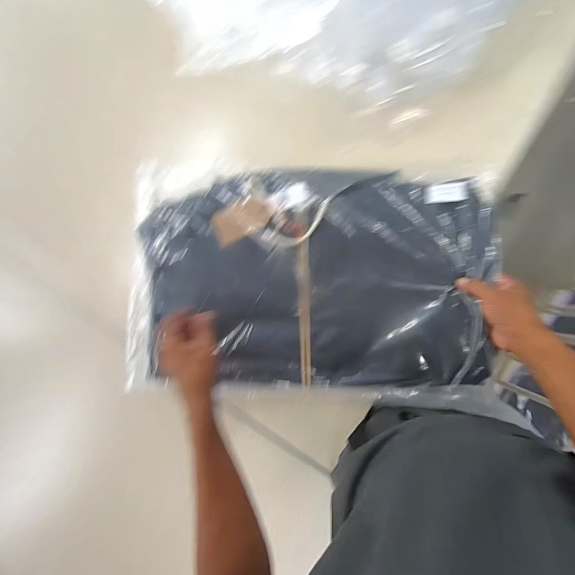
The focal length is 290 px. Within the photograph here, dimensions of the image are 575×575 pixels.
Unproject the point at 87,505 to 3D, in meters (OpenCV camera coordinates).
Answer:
(-0.590, 0.641, 0.854)

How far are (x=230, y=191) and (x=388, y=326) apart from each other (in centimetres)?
35.4

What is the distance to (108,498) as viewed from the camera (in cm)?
89.0

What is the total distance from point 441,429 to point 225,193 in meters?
0.48

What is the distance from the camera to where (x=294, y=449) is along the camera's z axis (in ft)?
1.71

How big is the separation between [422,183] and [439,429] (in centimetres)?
36.4

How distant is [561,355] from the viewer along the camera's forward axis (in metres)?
0.33

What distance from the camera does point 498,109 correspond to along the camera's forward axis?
0.50 meters

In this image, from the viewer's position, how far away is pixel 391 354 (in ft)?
1.53

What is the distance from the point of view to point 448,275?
443 millimetres

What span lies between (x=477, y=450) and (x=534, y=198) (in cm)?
135.2

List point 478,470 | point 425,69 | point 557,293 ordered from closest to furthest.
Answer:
point 478,470 < point 425,69 < point 557,293

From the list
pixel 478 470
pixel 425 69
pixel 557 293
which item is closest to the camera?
pixel 478 470

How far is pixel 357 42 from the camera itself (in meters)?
0.49

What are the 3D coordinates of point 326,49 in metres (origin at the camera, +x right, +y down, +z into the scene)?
(0.066, -0.407, 0.496)

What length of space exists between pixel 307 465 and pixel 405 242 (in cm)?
42.3

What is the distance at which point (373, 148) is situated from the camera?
569mm

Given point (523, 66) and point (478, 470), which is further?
point (523, 66)

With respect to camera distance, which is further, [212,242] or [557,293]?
[557,293]

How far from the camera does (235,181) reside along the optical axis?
0.51 meters

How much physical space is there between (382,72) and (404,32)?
0.06 metres

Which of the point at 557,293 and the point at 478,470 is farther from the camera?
the point at 557,293

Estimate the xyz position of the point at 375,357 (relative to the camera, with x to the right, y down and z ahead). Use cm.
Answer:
(14.3, 11.3, 47.0)
